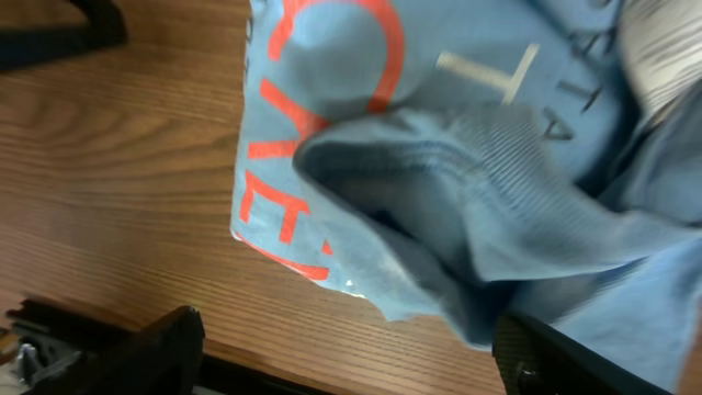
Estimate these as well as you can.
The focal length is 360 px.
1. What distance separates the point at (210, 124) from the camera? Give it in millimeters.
Estimated at 204 millimeters.
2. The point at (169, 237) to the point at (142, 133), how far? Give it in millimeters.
They're about 76 millimeters apart.
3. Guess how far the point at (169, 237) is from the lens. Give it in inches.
The depth is 9.9 inches.
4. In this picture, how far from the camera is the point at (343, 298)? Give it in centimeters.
23.5 centimeters.
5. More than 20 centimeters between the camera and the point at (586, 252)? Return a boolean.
false
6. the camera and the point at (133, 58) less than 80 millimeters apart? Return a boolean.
false
